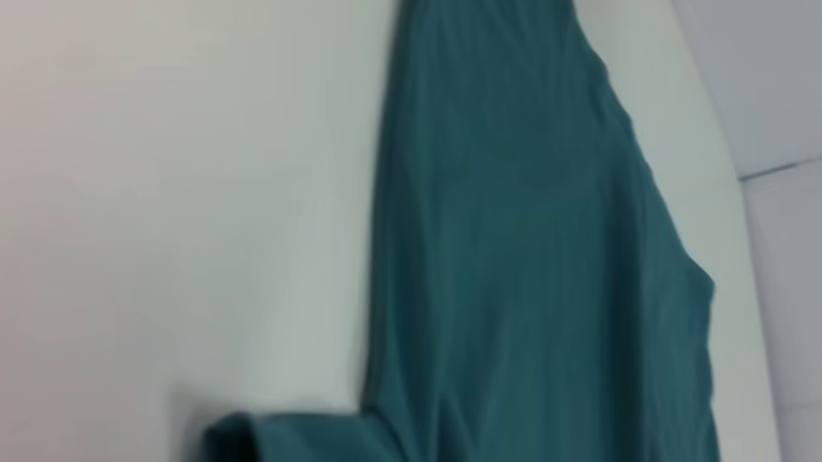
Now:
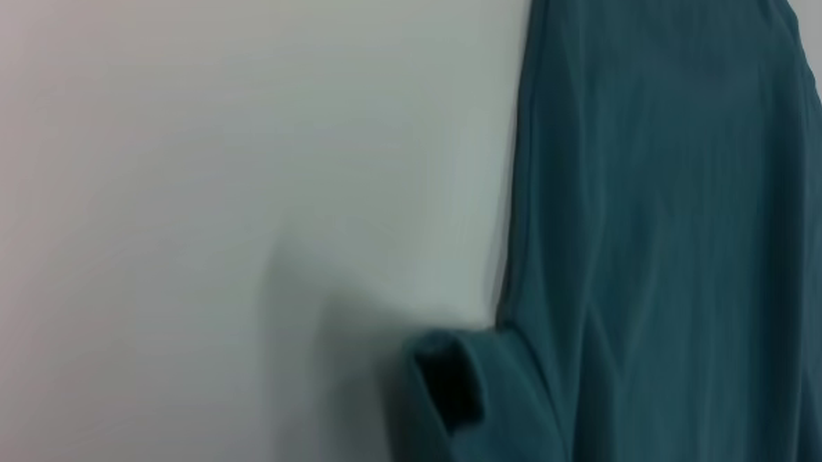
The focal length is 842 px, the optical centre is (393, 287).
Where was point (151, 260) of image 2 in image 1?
[45, 378]
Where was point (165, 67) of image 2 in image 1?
[55, 214]
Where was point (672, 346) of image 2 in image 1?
[527, 419]
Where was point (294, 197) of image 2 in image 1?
[172, 314]
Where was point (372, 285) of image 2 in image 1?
[244, 384]
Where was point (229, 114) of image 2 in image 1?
[112, 248]
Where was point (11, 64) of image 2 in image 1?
out of view
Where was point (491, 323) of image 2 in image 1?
[356, 409]
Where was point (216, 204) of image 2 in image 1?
[102, 326]
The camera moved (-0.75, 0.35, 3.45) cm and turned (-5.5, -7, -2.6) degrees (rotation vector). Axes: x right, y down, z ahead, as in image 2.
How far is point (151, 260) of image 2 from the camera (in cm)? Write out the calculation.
In image 1: (45, 378)
Lens distortion: small
Corrected for the turn = (45, 378) rotated by (5.5, 7, 2.6) degrees = (160, 282)
Disparity in y = 282 − 260 = 22 px
Pixels from centre = 282 − 287 = -5 px
Depth = (focal length × move down − pixels from centre × move ahead) ÷ disparity = (842 × 0.35 − (-5) × 3.45) ÷ 22 = (294.7 − (-17.25)) ÷ 22 = 311.95 ÷ 22 = 14.2 cm
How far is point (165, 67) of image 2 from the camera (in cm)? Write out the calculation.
In image 1: (55, 214)
Lens distortion: small
Corrected for the turn = (55, 214) rotated by (5.5, 7, 2.6) degrees = (171, 123)
Disparity in y = 123 − 67 = 56 px
Pixels from centre = 123 − 287 = -164 px
Depth = (focal length × move down − pixels from centre × move ahead) ÷ disparity = (842 × 0.35 − (-164) × 3.45) ÷ 56 = (294.7 − (-565.8)) ÷ 56 = 860.5 ÷ 56 = 15.4 cm
